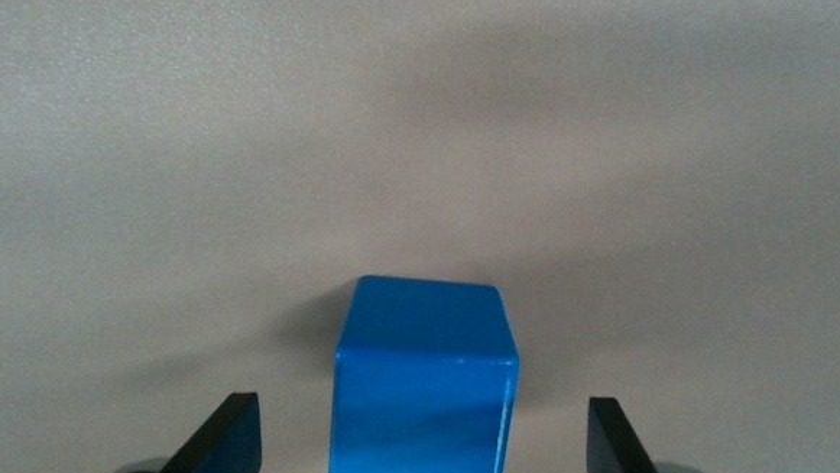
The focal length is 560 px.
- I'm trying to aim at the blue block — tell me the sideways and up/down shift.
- Left: 0.0 cm; up: 2.0 cm
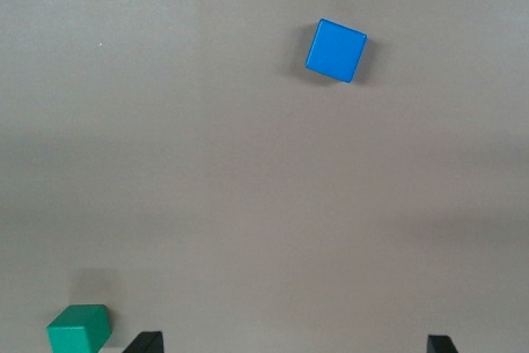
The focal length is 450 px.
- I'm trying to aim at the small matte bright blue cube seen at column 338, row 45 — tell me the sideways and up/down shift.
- Right: 2.3 cm; up: 16.3 cm
